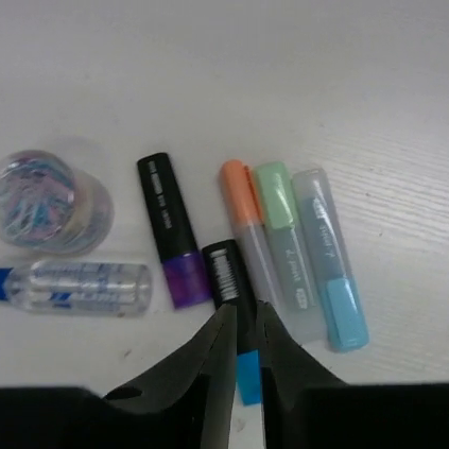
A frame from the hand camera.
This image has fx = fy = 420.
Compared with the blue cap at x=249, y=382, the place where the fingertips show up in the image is higher.
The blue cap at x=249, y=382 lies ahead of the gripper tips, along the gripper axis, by 1 in.
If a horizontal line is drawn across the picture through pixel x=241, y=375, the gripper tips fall above it.
